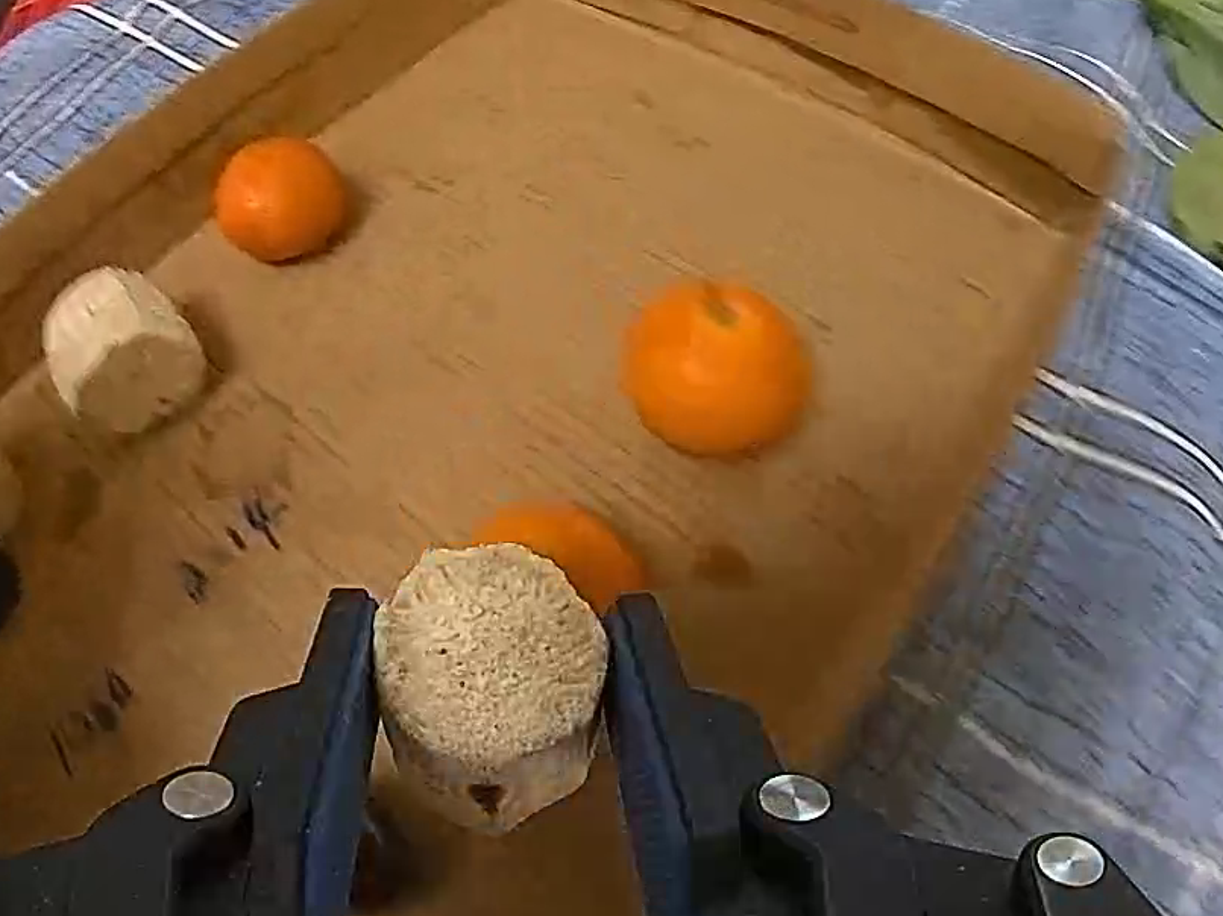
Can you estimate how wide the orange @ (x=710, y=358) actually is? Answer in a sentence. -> It measures about 3.7 centimeters.
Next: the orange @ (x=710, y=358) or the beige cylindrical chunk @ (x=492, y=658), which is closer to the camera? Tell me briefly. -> The beige cylindrical chunk, I think.
